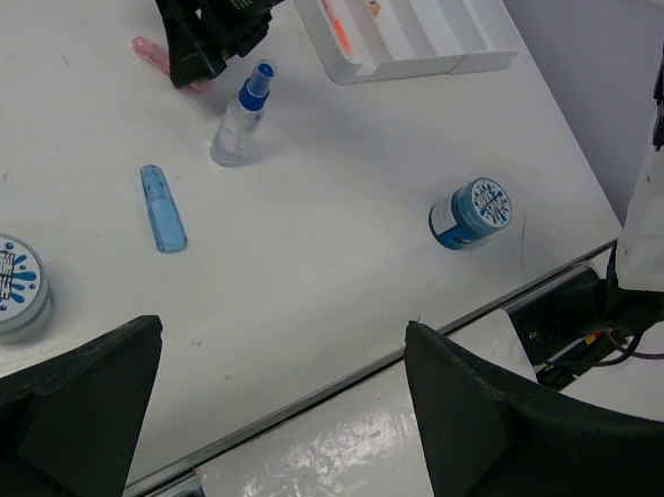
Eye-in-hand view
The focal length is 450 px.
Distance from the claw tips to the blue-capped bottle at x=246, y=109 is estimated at 0.281 meters.
